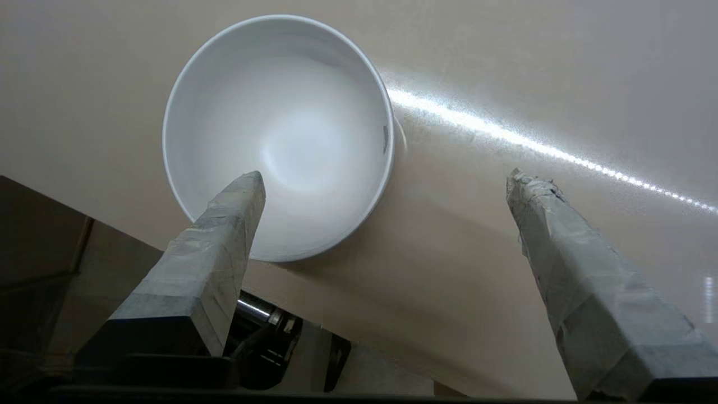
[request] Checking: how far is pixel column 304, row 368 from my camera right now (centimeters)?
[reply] 98.9 centimeters.
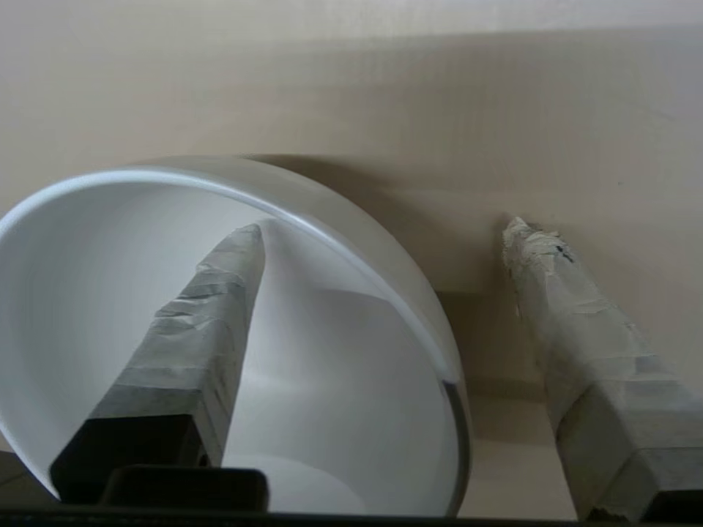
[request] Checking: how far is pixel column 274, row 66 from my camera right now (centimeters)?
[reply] 13.0 centimeters.
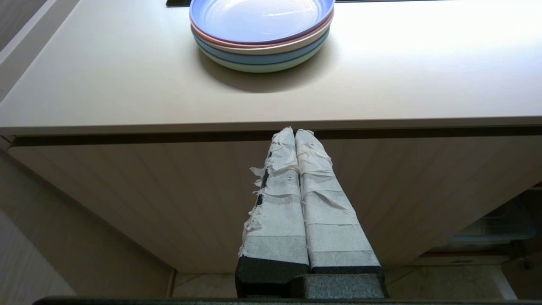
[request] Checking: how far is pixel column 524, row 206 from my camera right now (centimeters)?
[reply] 82.7 centimeters.
